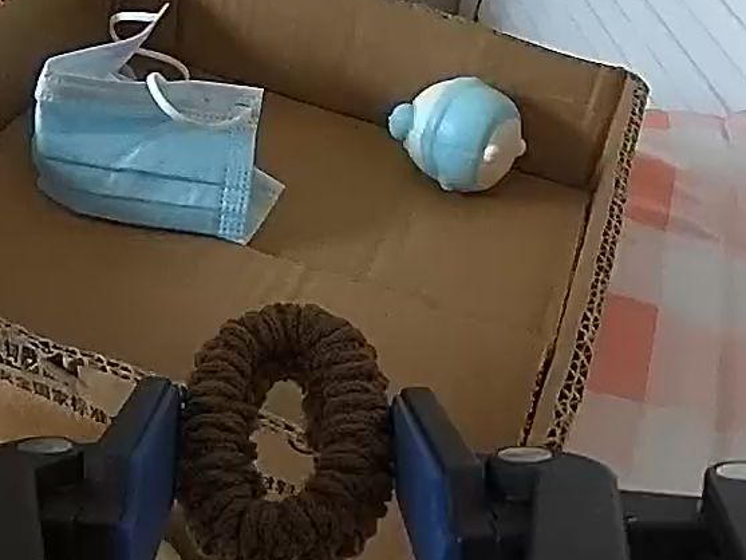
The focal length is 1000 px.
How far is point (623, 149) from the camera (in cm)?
35.6
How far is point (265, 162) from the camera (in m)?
0.43
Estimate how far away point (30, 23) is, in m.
0.42
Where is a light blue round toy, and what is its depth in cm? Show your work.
Location: (458, 130)
Edges: (421, 91), (504, 174)
Size in the image = sqrt((504 - 421)**2 + (174 - 91)**2) = 117 px
Actual size ~ 4.8 cm
Depth = focal length * actual size / size in the image = 1000 * 4.8 / 117 = 41.0 cm
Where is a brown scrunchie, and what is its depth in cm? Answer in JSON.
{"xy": [265, 541], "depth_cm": 12.2}
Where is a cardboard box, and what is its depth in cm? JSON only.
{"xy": [94, 294], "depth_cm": 34.2}
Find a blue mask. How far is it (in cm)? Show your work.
Location: (154, 148)
Edges: (34, 97), (256, 136)
Size in the image = sqrt((256 - 34)**2 + (136 - 97)**2) = 225 px
Actual size ~ 8.5 cm
Depth = focal length * actual size / size in the image = 1000 * 8.5 / 225 = 37.8 cm
